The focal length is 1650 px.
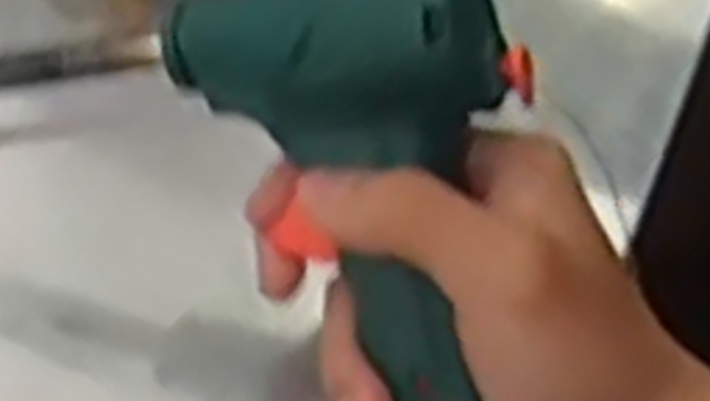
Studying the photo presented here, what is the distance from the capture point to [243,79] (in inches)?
17.55

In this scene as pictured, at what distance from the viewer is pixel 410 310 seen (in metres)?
0.433

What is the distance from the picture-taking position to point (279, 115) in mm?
445

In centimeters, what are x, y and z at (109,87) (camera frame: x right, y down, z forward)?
(-7.1, -3.3, 47.2)

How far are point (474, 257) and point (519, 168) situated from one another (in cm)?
3.7

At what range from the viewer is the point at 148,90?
1.532 feet

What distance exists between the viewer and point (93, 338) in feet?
1.913

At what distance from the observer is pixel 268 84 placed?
0.441m

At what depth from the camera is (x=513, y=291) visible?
409mm

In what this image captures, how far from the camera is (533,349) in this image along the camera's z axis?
410 mm

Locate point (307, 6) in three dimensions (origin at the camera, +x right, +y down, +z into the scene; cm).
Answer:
(-1.2, -5.0, 42.3)

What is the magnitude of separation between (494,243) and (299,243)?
63mm

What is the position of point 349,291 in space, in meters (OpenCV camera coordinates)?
(-0.002, 0.024, 0.439)

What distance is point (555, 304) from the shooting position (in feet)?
1.345
